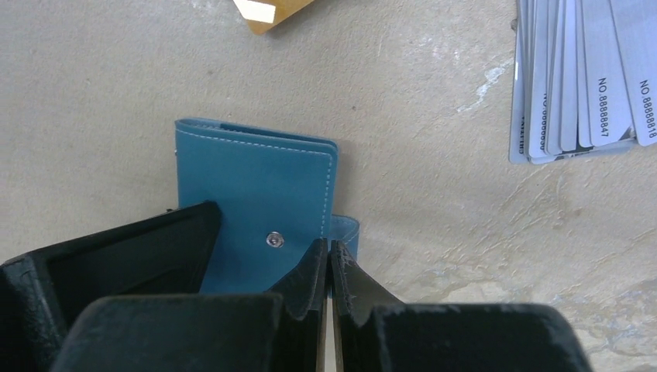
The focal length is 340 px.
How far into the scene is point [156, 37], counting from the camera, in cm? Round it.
15 cm
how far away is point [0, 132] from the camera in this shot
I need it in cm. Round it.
17 cm
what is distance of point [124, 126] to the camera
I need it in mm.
168 mm
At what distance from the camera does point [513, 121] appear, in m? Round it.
0.15 m
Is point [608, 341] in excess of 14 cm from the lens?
Yes
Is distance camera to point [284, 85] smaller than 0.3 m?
Yes
